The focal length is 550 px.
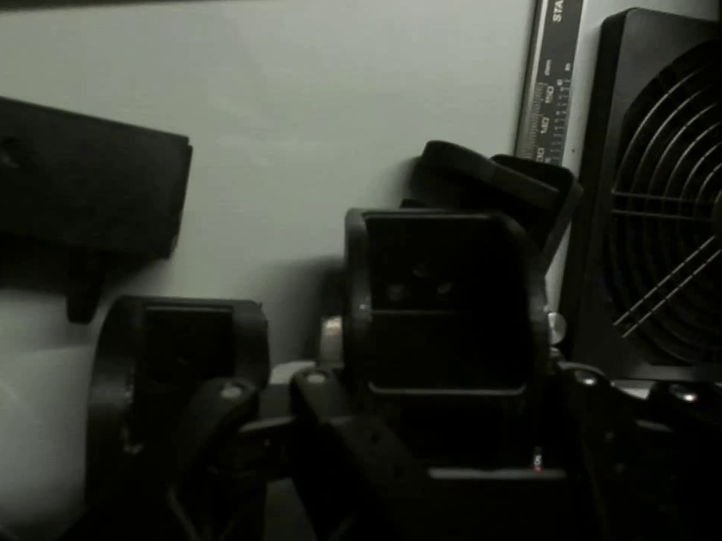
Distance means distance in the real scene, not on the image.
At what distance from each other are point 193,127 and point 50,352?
83 millimetres

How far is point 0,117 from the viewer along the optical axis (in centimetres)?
12.2

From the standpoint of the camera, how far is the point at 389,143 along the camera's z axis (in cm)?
18.2

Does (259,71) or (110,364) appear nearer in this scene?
(110,364)

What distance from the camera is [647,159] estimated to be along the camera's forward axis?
0.196 meters

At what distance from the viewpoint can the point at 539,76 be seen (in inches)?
7.28

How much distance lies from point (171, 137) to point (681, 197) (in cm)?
17.1

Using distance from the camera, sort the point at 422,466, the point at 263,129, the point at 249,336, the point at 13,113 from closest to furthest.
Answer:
the point at 422,466
the point at 13,113
the point at 249,336
the point at 263,129

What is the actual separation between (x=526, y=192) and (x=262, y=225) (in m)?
0.082

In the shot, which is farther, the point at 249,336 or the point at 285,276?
the point at 285,276

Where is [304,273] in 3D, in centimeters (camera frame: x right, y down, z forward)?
(-1.9, 0.1, 18.2)

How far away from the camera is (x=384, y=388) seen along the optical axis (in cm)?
12.4

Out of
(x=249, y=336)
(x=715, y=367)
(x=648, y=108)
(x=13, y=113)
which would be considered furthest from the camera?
(x=715, y=367)

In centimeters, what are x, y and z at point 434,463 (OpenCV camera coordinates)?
(1.7, 4.6, 13.2)

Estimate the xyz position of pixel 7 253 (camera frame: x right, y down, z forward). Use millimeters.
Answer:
(-106, -5, 157)

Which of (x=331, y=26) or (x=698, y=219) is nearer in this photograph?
(x=331, y=26)

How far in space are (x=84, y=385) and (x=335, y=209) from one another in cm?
9.8

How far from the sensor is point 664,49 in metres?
0.190

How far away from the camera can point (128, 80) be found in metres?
0.158

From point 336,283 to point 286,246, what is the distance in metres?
0.021

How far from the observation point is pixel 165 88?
161 mm

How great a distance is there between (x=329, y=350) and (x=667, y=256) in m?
0.134

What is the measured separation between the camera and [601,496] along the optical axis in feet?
0.274
